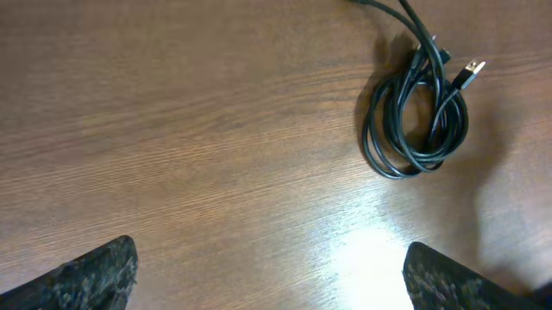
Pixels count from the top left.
**Compute the distance from the fingertips to the small plug seen at (467, 76). In centimetres, please. Tell me briefly.**
Close to 31.3 centimetres.

